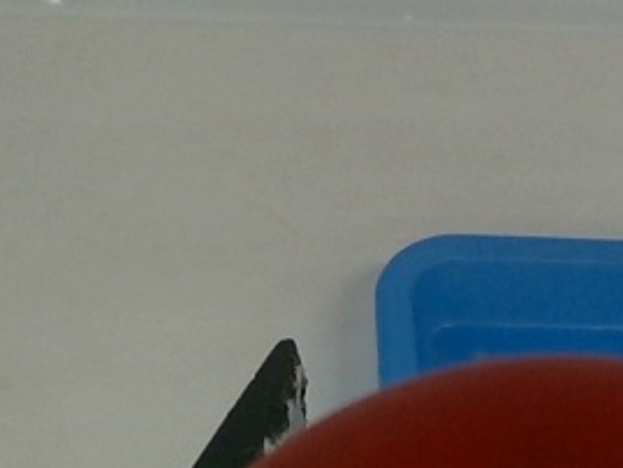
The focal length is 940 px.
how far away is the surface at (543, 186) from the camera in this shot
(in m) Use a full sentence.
In this image, the depth of the surface at (543, 186) is roughly 0.454 metres.
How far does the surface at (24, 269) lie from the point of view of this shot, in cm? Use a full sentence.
The camera sees the surface at (24, 269) at a depth of 40.0 centimetres.
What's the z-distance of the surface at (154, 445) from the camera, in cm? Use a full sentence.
Along the camera's viewing axis, the surface at (154, 445) is 34.4 centimetres out.
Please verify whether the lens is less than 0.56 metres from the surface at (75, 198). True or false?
true
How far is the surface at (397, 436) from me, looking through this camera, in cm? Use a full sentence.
Measured from the camera, the surface at (397, 436) is 7.0 centimetres away.
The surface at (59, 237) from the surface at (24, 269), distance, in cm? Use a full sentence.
The 3D distance between the surface at (59, 237) and the surface at (24, 269) comes to 2.2 centimetres.
